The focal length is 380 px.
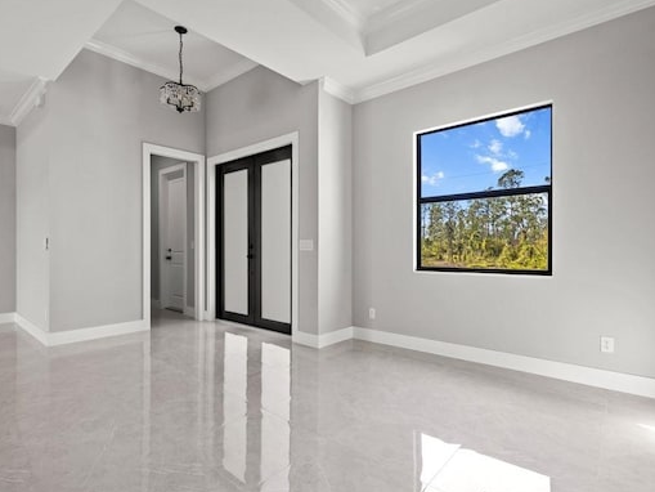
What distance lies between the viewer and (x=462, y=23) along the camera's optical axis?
3234 mm

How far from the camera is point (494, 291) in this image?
11.8 ft

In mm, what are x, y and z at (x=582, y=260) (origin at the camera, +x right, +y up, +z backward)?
(2047, -122, -3118)

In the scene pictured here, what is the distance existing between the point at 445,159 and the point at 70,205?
13.9ft

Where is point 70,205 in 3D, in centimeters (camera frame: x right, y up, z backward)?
(-295, 46, -434)

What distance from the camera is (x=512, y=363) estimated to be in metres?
3.46

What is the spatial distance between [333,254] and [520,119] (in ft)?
7.52

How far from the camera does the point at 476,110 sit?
374cm

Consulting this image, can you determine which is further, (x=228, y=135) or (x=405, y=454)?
(x=228, y=135)

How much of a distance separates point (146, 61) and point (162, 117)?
692 mm

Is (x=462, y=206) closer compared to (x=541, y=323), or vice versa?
(x=541, y=323)

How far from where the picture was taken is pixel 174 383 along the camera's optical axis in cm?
303

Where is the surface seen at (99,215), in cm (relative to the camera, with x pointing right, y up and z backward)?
(-275, 36, -458)

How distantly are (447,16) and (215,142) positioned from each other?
3.52 metres

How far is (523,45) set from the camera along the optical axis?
3423mm

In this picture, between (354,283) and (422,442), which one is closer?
(422,442)

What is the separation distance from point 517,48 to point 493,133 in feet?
2.39

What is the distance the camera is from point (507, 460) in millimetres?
1962

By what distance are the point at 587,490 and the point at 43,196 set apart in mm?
5453

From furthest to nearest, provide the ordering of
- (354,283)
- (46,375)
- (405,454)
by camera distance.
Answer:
(354,283), (46,375), (405,454)

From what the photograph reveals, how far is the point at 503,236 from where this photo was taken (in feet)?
12.0

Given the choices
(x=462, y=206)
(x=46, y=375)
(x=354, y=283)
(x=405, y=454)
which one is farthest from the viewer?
(x=354, y=283)

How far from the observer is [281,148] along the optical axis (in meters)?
4.87
